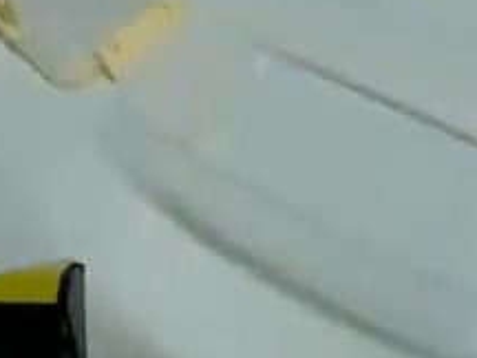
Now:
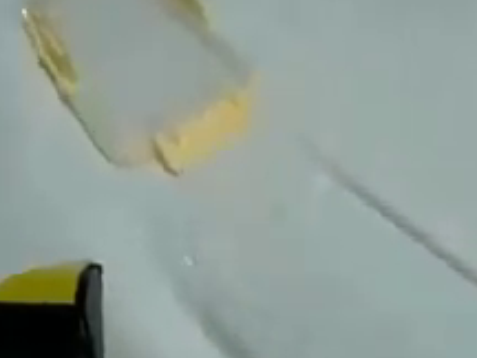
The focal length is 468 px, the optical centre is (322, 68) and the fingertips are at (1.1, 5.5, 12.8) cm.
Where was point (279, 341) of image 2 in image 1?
[238, 204]
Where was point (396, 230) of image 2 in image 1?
[347, 92]
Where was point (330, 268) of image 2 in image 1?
[282, 133]
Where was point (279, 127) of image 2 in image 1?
[214, 23]
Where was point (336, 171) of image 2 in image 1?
[279, 52]
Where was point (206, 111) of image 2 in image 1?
[138, 19]
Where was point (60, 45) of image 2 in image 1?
out of view
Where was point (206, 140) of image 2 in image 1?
[141, 42]
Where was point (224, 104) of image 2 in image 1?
[155, 11]
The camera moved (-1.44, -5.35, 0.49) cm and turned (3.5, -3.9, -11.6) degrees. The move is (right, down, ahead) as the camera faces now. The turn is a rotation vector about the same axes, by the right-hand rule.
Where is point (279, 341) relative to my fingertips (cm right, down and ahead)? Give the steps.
Same point in image 1: (238, 204)
Lens distortion: too large to triangulate
Estimated depth ≈ 17.9 cm
Right of the camera ≈ -1.9 cm
Down from the camera ≈ 11.9 cm
Offset = (right, down, depth) - fingertips = (-1.9, 11.9, 17.9) - (1.1, 5.5, 12.8) = (-3.0, 6.4, 5.1) cm
Would the fingertips close on that exact spot? no
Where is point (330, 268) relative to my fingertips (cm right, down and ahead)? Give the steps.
Same point in image 1: (282, 133)
Lens distortion: too large to triangulate
Estimated depth ≈ 21.0 cm
Right of the camera ≈ 0.4 cm
Down from the camera ≈ 9.6 cm
Offset = (right, down, depth) - fingertips = (0.4, 9.6, 21.0) - (1.1, 5.5, 12.8) = (-0.7, 4.1, 8.2) cm
Would the fingertips close on that exact spot? no
